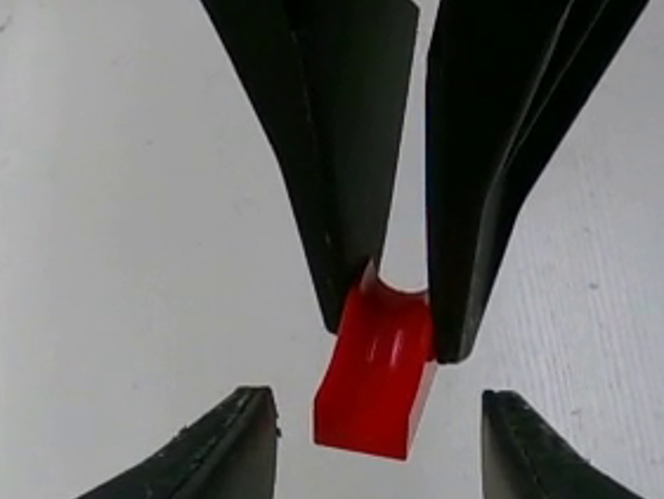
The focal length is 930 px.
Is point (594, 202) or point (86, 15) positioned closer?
point (594, 202)

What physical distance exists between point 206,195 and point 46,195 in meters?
0.141

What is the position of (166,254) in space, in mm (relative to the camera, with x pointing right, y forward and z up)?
(-108, 621, -4)

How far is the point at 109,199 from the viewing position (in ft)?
2.170

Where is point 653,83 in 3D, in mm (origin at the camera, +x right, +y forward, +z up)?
(180, 509, 92)

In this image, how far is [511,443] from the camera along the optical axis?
0.113 metres

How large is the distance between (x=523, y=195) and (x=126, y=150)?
1.790 feet

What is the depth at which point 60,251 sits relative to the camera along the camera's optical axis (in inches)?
26.19

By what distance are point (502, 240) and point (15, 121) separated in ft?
2.113

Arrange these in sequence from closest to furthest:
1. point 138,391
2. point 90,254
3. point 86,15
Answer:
1. point 138,391
2. point 90,254
3. point 86,15

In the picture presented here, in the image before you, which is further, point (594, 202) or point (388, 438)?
point (594, 202)

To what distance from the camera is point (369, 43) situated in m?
0.143

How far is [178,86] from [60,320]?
182mm

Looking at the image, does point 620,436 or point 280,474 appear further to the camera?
point 280,474

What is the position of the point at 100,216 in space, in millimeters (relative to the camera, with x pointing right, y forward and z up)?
(-160, 660, 22)

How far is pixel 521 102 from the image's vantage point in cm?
12.5

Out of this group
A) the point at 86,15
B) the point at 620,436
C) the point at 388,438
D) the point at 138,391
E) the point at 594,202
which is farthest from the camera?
the point at 86,15

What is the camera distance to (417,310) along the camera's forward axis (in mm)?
162

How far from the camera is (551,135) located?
0.159m

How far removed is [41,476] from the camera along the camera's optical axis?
601 millimetres

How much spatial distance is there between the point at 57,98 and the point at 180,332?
0.784 ft

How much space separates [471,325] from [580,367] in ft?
1.070

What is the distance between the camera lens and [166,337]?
0.597 meters
